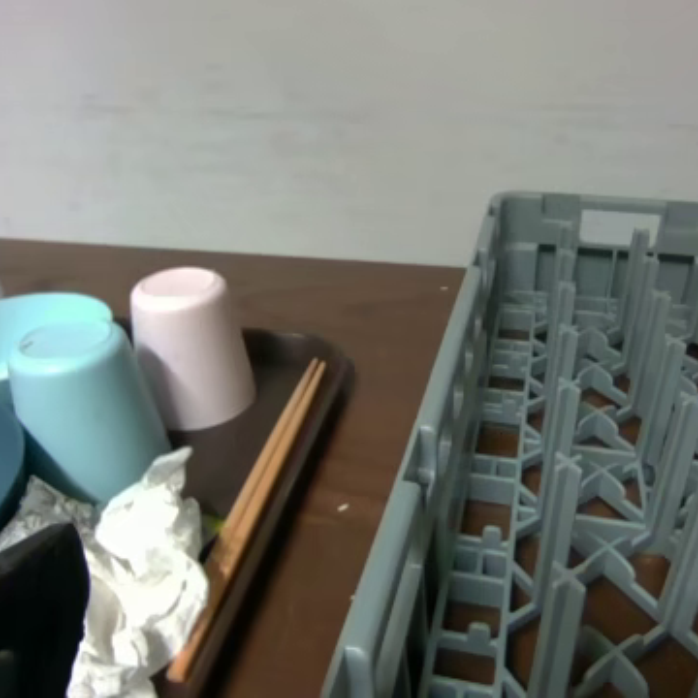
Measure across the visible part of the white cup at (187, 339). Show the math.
Physical size ≈ 9.9 cm
Opposite edges: (168, 271), (212, 425)
Size in pixels = √((212 − 168)² + (425 − 271)²) = 160 px
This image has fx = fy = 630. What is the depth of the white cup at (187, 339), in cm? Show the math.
Distance from the camera = focal length × physical size ÷ size in pixels = 630 × 9.9 ÷ 160 = 39.0 cm
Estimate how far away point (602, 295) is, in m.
0.50
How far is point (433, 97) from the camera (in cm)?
55.1
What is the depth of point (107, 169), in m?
0.63
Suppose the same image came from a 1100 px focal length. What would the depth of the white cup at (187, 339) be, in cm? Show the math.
Distance from the camera = focal length × physical size ÷ size in pixels = 1100 × 9.9 ÷ 160 = 68.1 cm
